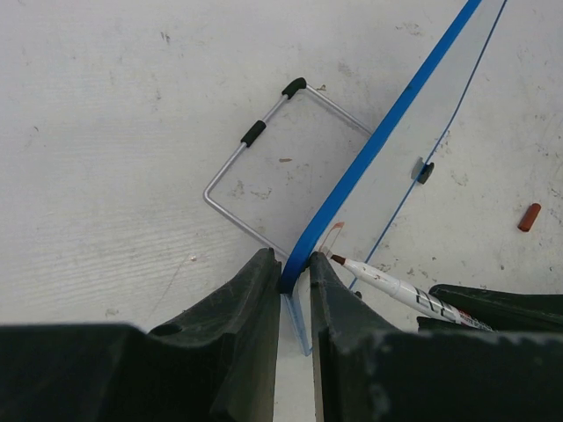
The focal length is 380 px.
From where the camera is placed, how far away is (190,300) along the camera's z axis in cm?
31.2

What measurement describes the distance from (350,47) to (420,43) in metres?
0.100

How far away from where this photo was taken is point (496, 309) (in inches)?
6.82

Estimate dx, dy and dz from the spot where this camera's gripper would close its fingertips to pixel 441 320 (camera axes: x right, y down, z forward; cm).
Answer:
(7.4, 3.5, 3.1)

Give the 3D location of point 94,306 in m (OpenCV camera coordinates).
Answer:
(-0.139, 0.071, 0.291)

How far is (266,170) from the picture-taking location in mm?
356

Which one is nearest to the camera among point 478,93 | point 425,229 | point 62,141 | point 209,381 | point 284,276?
point 209,381

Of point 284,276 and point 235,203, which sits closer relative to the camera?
point 284,276

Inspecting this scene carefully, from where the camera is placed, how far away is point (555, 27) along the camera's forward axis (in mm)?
538

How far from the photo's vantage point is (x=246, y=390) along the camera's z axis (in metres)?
0.075

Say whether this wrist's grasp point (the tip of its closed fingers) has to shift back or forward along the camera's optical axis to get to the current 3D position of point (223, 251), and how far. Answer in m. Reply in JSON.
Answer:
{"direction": "forward", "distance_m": 0.178}

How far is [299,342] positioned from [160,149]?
0.199m

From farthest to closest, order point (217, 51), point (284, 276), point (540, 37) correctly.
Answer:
point (540, 37)
point (217, 51)
point (284, 276)

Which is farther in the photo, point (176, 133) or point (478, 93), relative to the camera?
point (478, 93)

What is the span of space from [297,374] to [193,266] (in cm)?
12.7

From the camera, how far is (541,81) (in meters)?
0.502

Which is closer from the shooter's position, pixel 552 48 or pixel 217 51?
pixel 217 51

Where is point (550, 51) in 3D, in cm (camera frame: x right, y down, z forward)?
(38.8, -23.1, 52.2)

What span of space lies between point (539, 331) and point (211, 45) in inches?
13.63

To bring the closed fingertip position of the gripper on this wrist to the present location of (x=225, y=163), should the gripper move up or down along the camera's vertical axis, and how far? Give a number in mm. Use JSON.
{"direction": "up", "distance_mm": 62}

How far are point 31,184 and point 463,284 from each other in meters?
0.406

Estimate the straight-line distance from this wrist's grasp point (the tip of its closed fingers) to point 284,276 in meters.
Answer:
0.014

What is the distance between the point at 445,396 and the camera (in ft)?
0.096

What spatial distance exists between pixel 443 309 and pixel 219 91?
275 millimetres

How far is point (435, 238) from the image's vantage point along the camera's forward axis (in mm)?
394

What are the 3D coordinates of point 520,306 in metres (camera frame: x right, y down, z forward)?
(0.110, 0.044, 0.167)

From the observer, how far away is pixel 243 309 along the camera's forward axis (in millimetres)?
87
